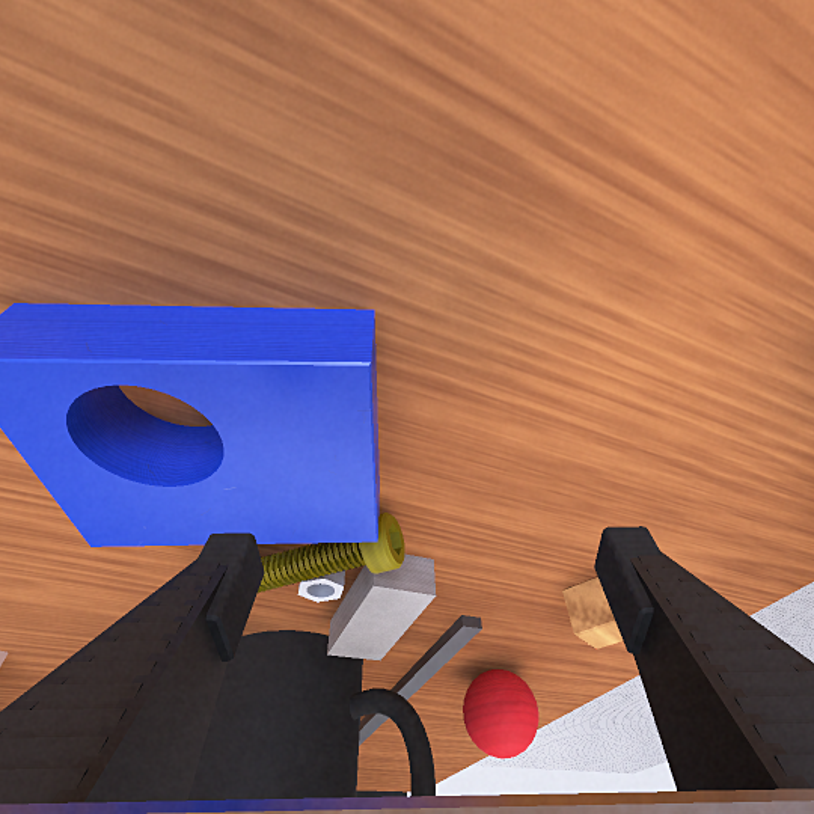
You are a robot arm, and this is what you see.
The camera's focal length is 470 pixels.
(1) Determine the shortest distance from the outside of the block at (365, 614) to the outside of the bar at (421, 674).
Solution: 3.1 centimeters.
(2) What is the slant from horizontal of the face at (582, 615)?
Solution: 90 deg.
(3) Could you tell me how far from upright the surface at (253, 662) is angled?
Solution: 0 deg.
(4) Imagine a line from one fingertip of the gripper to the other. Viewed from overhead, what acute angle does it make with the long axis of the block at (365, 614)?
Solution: 66 deg.
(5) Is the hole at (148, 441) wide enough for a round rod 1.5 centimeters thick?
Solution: Yes.
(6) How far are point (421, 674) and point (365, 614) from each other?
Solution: 9.5 centimeters.
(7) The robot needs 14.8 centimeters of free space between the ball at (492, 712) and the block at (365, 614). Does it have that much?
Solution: No.
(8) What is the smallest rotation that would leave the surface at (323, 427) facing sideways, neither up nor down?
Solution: 90 deg.
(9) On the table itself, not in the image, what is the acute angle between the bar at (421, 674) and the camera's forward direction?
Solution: 22 deg.
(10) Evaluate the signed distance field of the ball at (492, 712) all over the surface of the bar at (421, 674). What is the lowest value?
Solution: 2.1 centimeters.
